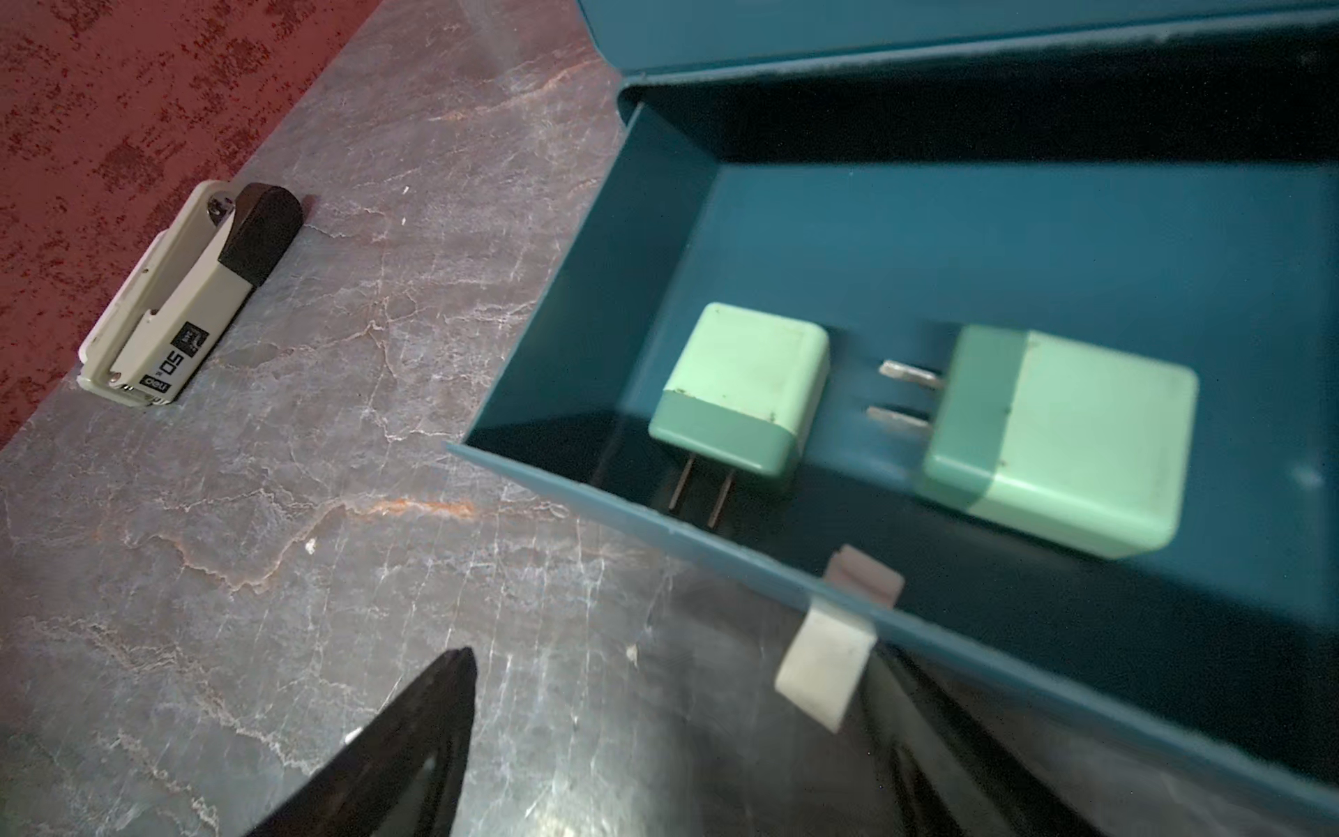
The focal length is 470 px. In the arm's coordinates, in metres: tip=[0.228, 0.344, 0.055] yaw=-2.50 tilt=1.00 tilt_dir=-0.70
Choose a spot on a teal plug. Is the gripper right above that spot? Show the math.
Teal plug: at (1057, 451)
Spot straight below the gripper: (717, 679)
Offset right in the picture ≈ 0.084 m
Offset up in the picture ≈ 0.041 m
Picture right, in the arm's axes = (cos(yaw), sin(yaw)) = (cos(-2.50), sin(-2.50)) = (-0.801, -0.598)
Picture up, in the arm's axes = (-sin(yaw), cos(yaw)) = (0.598, -0.801)
Move = offset right · picture right + offset up · picture up = 0.084 · (-0.801, -0.598) + 0.041 · (0.598, -0.801) = (-0.043, -0.083) m
New position = tip + move = (0.228, 0.344) + (-0.043, -0.083) = (0.185, 0.261) m
Distance to move = √((-0.043)² + (-0.083)²) = 0.093 m
Lined up (within 0.02 m)? 0.093 ≥ 0.02, so no
